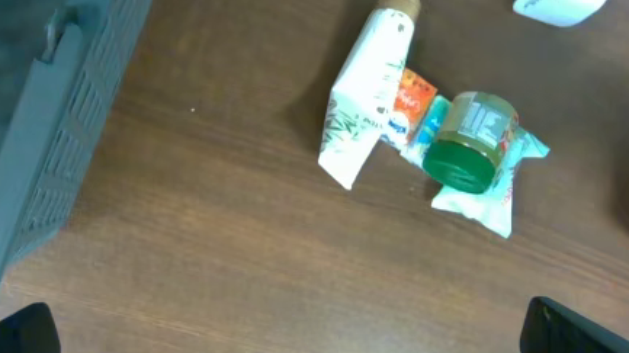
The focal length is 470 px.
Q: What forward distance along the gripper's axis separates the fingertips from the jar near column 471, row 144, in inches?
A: Roughly 12.8 in ahead of the tips.
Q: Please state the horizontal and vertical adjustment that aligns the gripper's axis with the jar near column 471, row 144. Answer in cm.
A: It's 16.3 cm to the right and 10.5 cm down.
